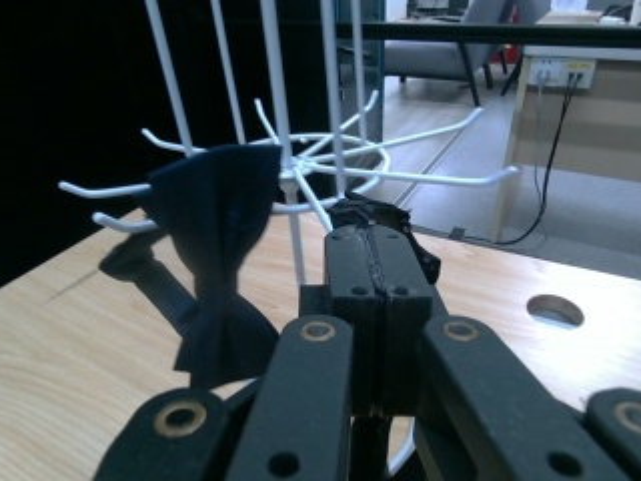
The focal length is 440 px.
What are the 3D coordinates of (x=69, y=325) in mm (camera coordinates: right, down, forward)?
(-247, 84, 431)

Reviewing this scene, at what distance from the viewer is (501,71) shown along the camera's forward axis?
363.1cm

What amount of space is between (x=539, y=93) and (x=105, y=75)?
1252mm

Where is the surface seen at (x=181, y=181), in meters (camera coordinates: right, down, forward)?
(-0.045, -0.019, 0.141)

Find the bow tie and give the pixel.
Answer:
(219,249)

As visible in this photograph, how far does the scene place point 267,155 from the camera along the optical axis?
0.15 meters

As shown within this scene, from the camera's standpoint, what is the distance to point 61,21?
1.07 metres

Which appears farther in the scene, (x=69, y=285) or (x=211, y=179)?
(x=69, y=285)

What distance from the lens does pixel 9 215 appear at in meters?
1.05

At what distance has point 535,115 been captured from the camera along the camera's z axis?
4.350ft

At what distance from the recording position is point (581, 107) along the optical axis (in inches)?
49.73

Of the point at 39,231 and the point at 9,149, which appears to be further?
the point at 39,231

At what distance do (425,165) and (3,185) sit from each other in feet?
5.76

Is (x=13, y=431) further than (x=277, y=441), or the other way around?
(x=13, y=431)

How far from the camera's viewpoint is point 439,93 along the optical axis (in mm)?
3294

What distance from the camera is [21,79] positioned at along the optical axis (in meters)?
1.02

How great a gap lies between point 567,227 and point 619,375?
1.58 m

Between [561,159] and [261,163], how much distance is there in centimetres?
146.1
